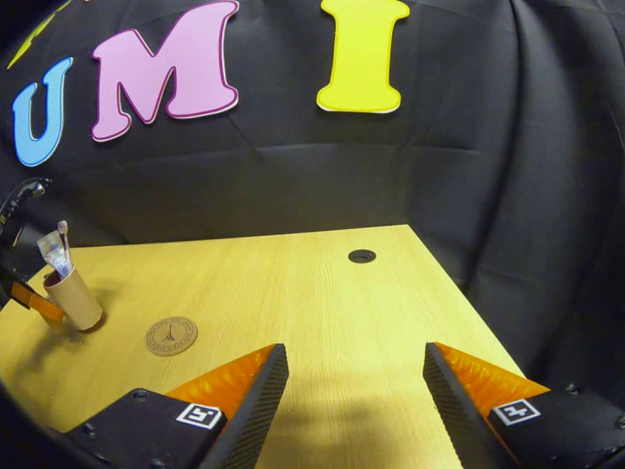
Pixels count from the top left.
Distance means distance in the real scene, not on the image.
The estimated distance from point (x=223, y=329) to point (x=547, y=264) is 63.4 centimeters.
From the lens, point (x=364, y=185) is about 56.3 centimeters away.
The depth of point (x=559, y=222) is 38.4 centimeters.
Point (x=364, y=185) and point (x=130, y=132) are 54.5 centimeters apart.
